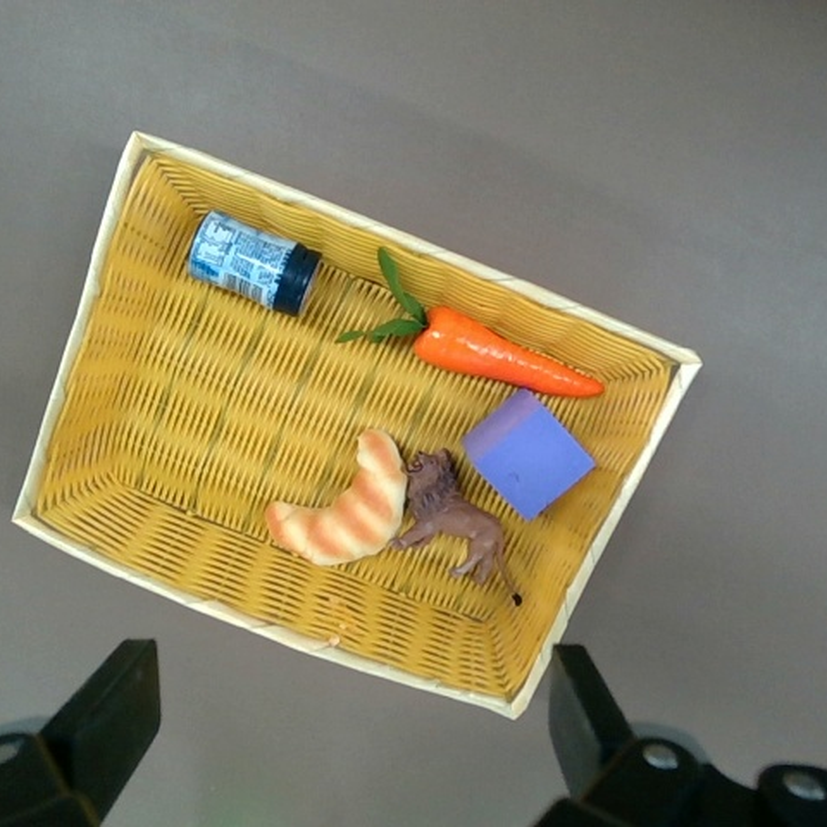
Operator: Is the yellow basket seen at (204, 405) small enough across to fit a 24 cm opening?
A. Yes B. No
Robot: B
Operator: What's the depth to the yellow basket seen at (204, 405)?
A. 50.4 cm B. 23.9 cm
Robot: A
